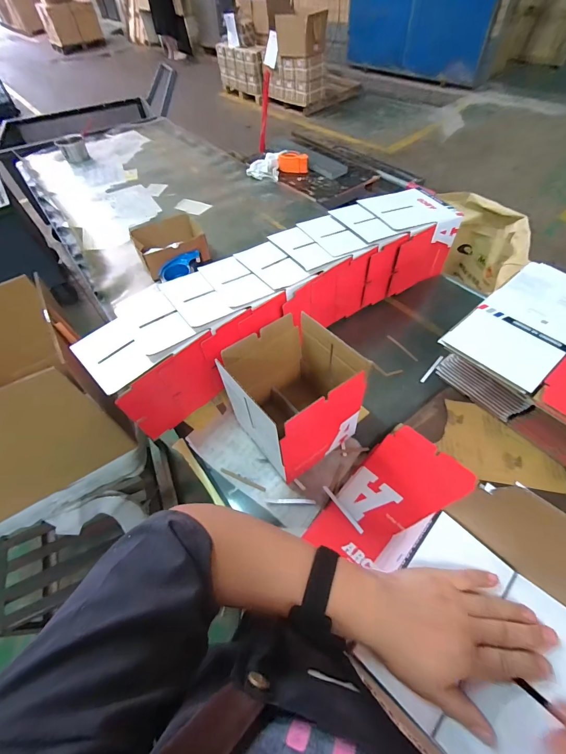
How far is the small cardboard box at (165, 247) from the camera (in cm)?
101.0
